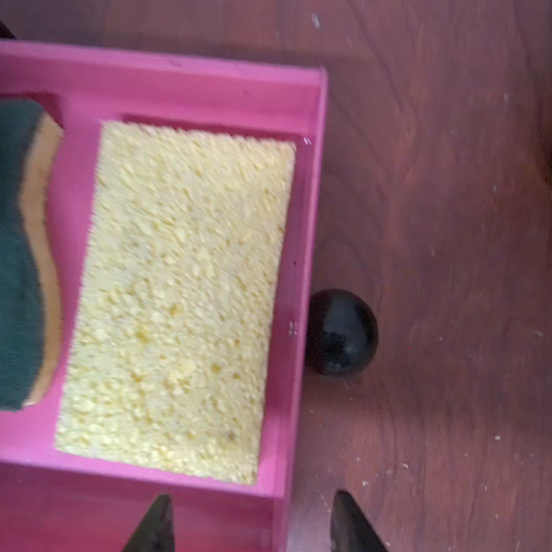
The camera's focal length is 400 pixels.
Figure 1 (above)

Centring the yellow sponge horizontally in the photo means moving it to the right.
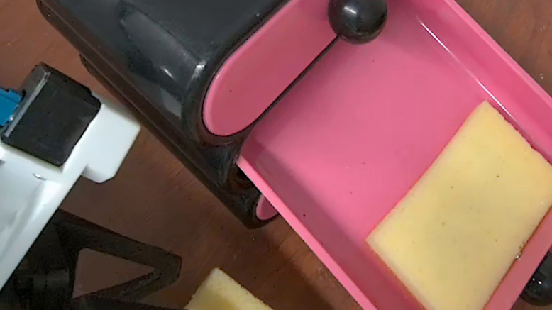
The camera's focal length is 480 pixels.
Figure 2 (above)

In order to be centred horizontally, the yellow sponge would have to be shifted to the left.
